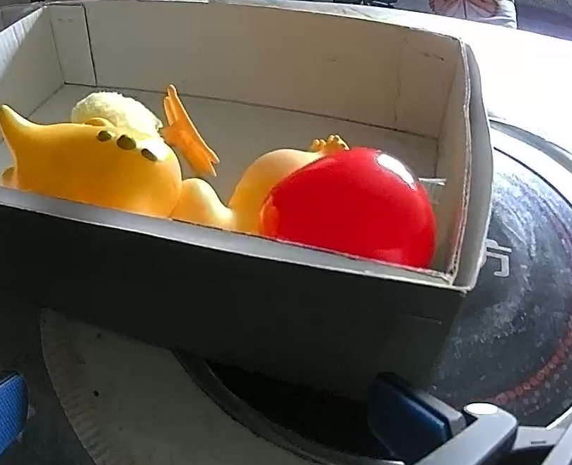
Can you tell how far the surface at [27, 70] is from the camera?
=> 31.4 cm.
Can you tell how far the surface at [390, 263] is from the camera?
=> 13.8 cm.
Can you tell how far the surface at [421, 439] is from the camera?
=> 9.9 cm.
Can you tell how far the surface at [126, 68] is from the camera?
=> 33.9 cm.
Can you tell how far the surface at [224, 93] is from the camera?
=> 33.4 cm.
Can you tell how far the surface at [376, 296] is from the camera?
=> 13.9 cm.
